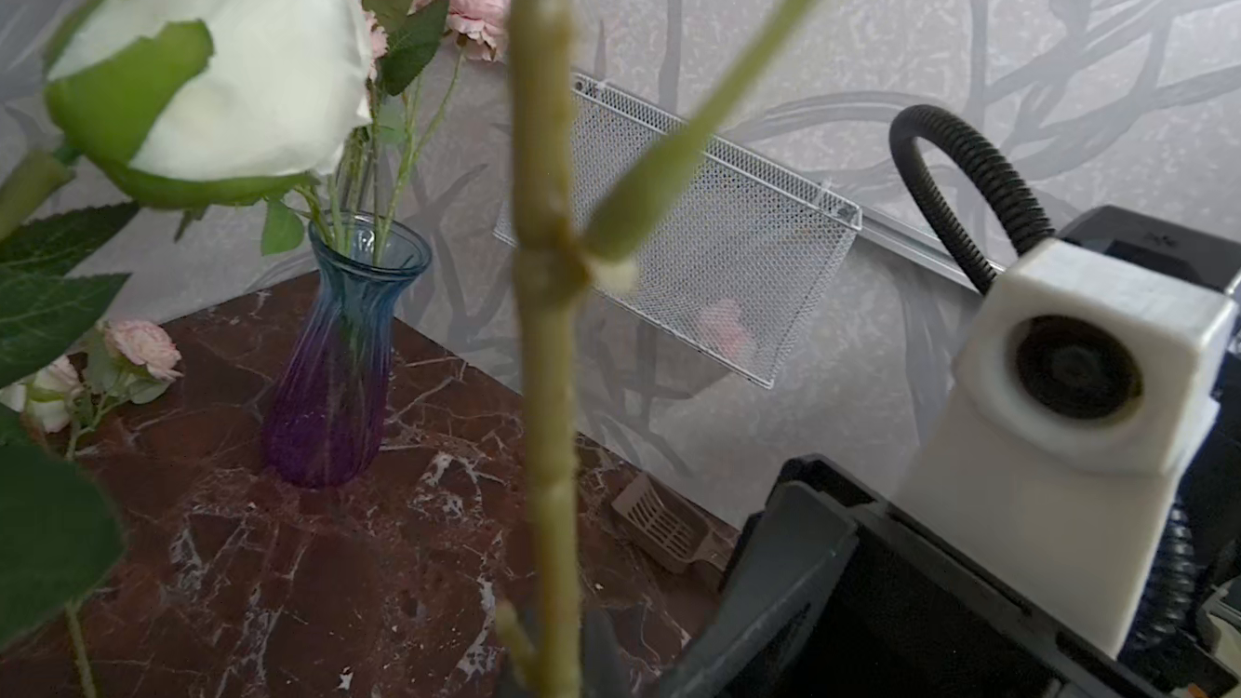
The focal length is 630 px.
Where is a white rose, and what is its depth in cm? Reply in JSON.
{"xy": [201, 132], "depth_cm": 11.5}
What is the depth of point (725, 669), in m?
0.123
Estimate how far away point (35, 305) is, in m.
0.131
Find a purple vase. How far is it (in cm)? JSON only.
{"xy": [325, 415], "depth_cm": 54.8}
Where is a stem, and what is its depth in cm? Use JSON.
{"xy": [89, 687], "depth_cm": 38.0}
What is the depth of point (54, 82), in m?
0.108
